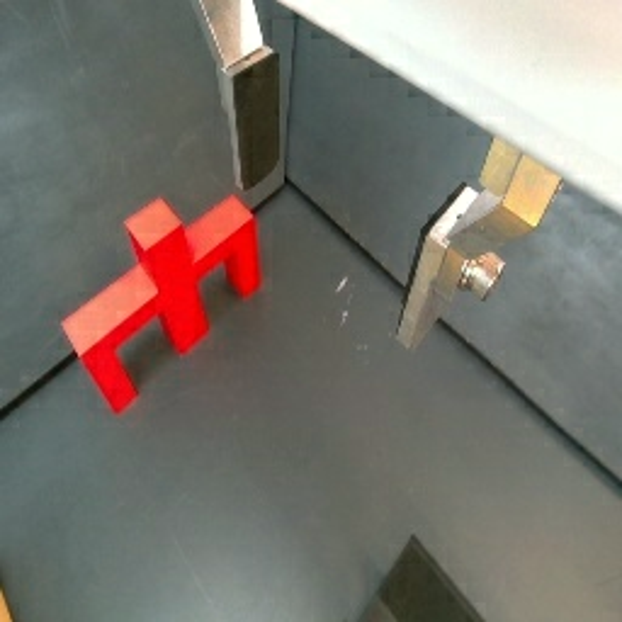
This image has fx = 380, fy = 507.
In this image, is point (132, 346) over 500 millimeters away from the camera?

No

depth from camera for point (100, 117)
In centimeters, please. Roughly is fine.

~34 centimeters

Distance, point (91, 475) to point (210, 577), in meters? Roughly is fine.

~0.11 meters

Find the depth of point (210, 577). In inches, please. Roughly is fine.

~10 inches

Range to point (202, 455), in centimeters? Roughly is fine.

~30 centimeters

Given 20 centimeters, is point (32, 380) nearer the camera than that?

No

